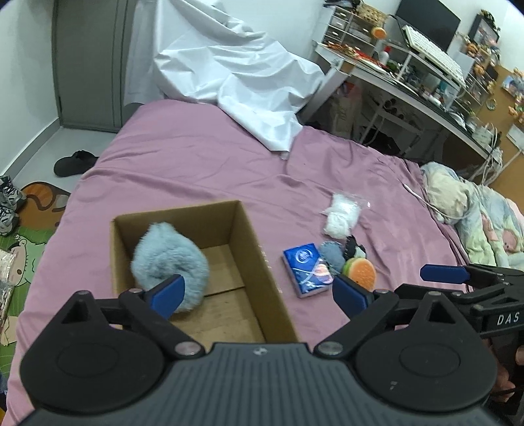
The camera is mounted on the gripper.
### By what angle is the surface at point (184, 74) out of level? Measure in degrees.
42 degrees

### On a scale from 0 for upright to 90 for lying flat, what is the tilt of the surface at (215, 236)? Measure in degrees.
3 degrees

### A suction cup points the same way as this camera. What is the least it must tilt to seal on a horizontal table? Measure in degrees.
43 degrees

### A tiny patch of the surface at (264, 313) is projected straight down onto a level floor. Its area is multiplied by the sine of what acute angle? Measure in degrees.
0 degrees

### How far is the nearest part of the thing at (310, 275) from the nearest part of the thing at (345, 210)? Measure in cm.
5.1 centimeters

